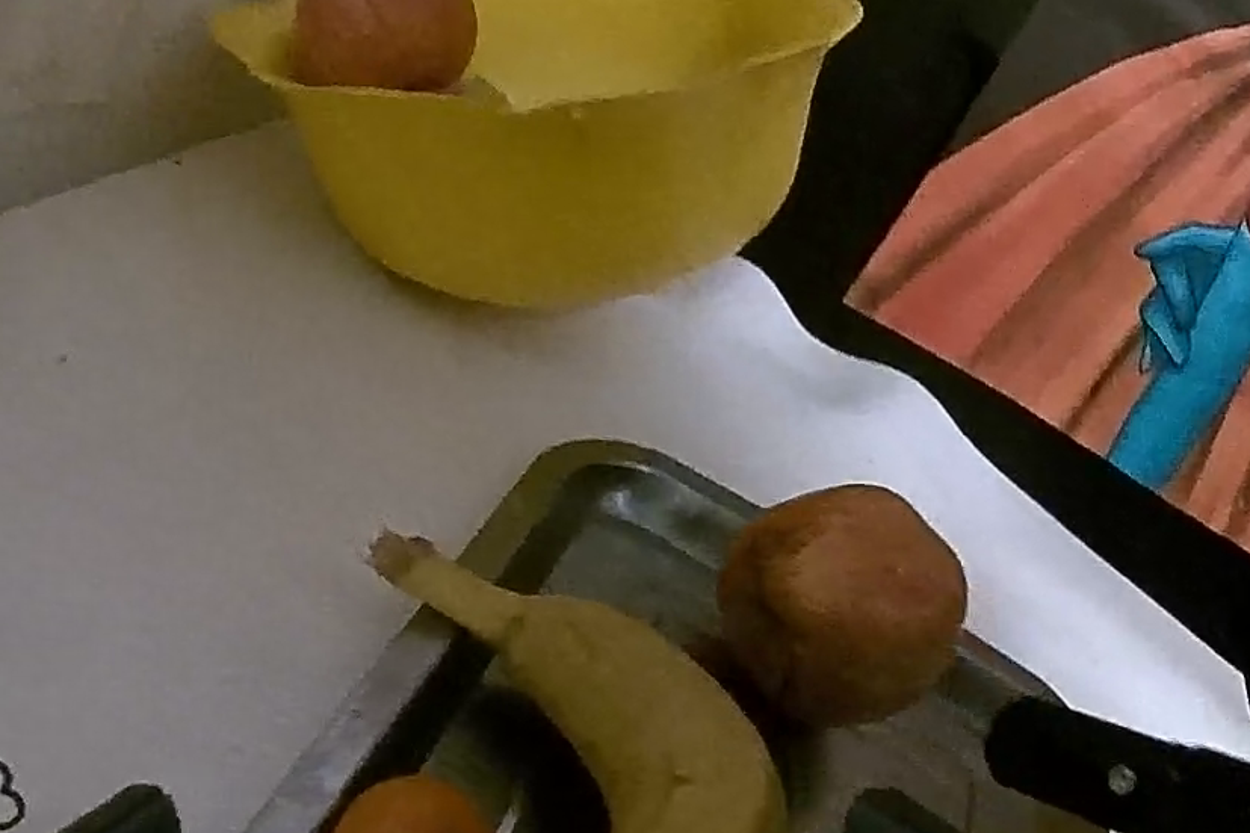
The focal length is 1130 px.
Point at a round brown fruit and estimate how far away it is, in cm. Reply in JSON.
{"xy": [844, 608], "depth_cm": 25.7}
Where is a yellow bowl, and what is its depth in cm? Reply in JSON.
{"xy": [578, 161], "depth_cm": 29.6}
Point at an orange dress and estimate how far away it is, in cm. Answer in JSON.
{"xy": [1113, 206], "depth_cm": 65.3}
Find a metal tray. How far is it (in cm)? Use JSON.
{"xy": [334, 733], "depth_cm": 23.0}
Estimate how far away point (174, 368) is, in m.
0.31
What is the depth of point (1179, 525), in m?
0.79
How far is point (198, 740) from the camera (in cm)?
22.8
